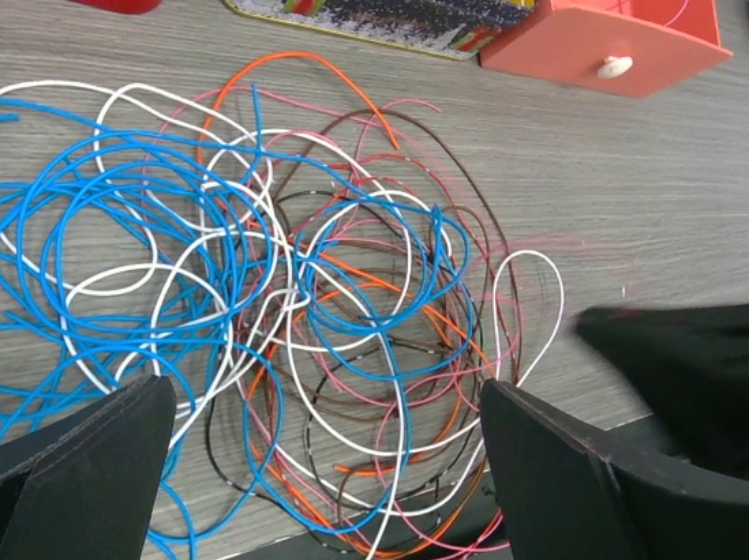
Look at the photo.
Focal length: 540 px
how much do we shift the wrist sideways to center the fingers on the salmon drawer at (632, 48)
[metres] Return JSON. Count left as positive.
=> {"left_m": -0.198}
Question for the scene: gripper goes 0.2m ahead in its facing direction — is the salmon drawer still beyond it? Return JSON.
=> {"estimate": true}
